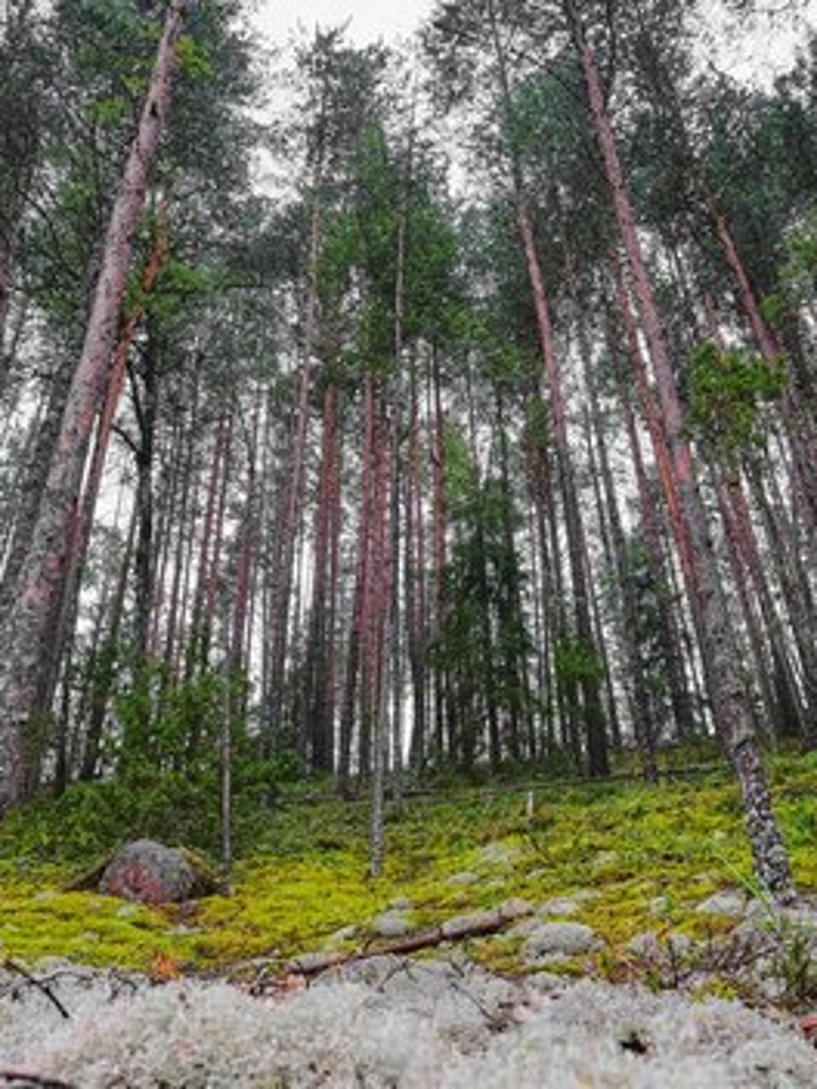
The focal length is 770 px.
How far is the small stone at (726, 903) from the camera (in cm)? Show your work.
Edge pixels: (697, 903), (756, 905)
True span ≈ 33.2 cm
Span in pixels = √((756 - 697)² + (905 - 903)²) = 59 px
Distance from the camera = focal length · true span / span in pixels = 770 · 33.2 / 59 = 433.3 cm
